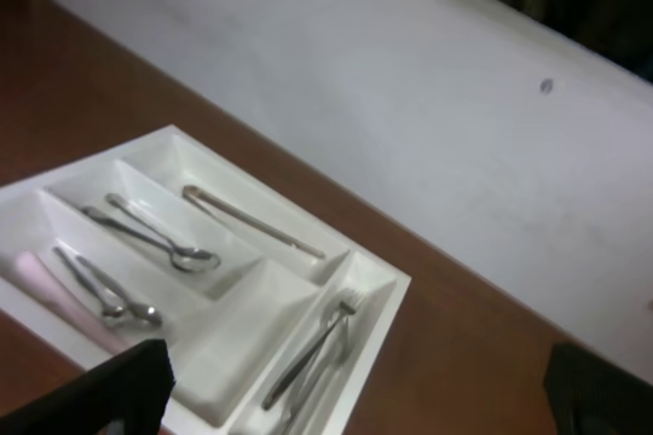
distance left right from fingers to the metal spoon at column 144, row 312 in centimeters?

Left by 22.8 centimeters.

Tool tip moves 37 centimeters along its heading. Still short of the metal spoon at column 144, row 312 afterwards? Reply YES or NO.

NO.

Along the approach direction, how far must the gripper still advance to reach the thin metal utensil at column 195, row 260 in centimeters?

34.5 centimeters.

how far sideways is the thin metal utensil at column 195, row 260 from the tool tip
Use centimeters.

Left by 19.9 centimeters.

